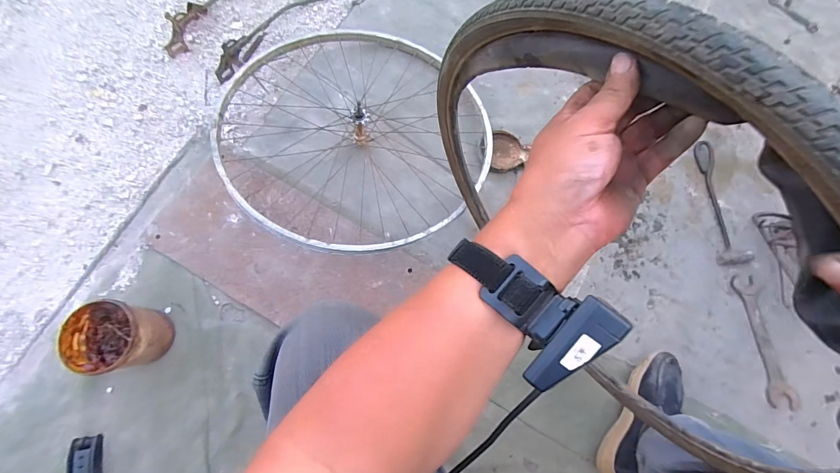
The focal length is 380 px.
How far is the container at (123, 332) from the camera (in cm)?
70.9
